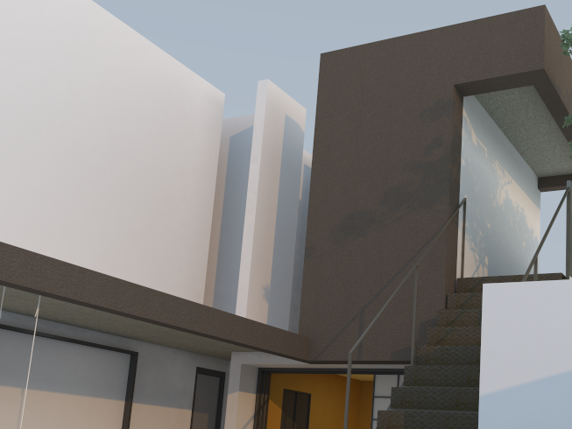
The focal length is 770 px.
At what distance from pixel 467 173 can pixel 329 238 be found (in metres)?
1.71

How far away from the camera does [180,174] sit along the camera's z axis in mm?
10033

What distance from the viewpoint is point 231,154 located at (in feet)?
37.8

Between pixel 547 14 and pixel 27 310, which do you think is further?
pixel 547 14

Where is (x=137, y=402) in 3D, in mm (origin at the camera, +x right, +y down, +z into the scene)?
(-1721, 2182, 8970)

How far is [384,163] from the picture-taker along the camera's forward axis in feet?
28.5

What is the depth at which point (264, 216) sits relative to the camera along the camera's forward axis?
1007 cm

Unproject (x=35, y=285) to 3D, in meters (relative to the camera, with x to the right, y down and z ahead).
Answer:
(-1.76, 0.51, 5.57)

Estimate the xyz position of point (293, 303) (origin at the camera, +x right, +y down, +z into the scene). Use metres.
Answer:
(0.11, 1.38, 11.95)

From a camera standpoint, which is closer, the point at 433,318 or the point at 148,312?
the point at 148,312

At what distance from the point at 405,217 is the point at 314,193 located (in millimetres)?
1244

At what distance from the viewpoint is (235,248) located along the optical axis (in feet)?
36.0

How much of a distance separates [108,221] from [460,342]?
13.8 ft

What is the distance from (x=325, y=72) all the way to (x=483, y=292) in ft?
15.9

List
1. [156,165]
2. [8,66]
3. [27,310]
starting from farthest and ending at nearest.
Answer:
1. [156,165]
2. [8,66]
3. [27,310]

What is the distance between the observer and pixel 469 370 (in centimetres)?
646

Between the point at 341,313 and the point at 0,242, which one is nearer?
the point at 0,242

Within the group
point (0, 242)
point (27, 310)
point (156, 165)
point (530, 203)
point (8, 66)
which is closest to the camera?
point (0, 242)

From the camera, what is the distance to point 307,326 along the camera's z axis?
339 inches

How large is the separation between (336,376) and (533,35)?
557 cm

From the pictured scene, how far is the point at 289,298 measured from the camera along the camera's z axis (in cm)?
1038

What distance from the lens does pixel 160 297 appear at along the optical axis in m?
6.62

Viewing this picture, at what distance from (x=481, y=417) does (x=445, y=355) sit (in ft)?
5.79
